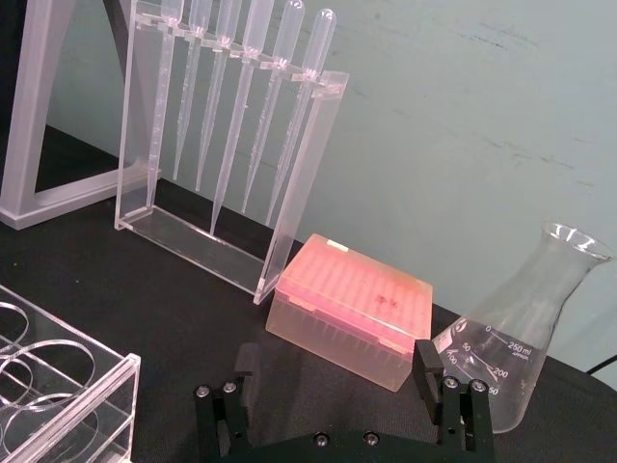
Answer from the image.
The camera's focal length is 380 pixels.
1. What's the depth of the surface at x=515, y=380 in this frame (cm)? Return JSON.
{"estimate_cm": 24.4}
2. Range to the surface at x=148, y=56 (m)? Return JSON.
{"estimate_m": 0.282}
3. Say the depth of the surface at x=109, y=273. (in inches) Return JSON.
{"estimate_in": 11.7}
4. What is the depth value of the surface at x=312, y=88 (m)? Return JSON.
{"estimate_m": 0.254}
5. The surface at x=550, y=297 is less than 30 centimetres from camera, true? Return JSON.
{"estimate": true}
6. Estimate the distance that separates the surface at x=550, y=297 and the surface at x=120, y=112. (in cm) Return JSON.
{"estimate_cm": 83.7}
